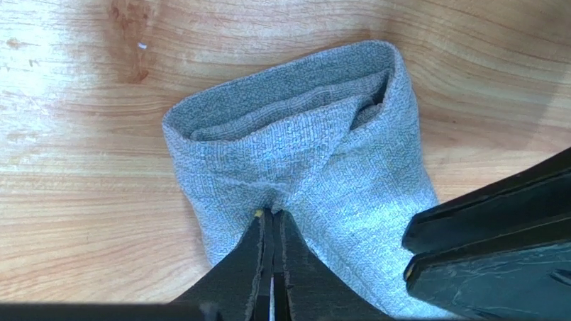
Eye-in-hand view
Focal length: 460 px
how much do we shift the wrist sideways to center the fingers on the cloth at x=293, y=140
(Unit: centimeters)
From here, 0.6 centimeters right.
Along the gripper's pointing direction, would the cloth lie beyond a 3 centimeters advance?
no
